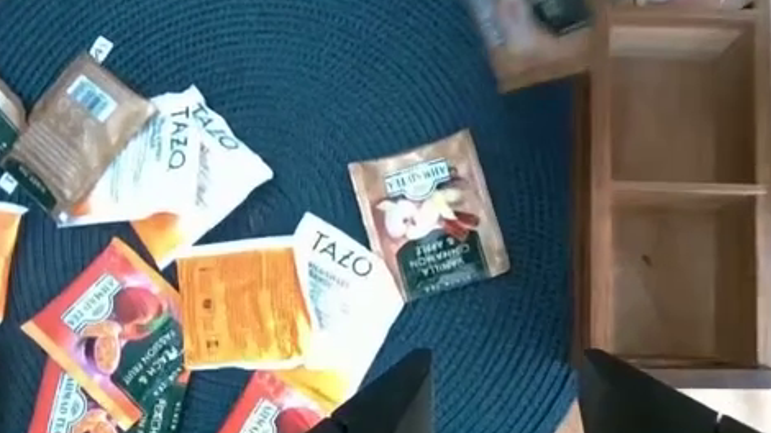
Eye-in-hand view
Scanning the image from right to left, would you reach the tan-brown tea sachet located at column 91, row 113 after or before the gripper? after
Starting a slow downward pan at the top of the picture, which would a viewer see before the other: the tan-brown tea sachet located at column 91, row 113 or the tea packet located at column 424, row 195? the tan-brown tea sachet
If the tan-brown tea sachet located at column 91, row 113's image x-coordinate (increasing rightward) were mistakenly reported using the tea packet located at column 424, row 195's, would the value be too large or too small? too large
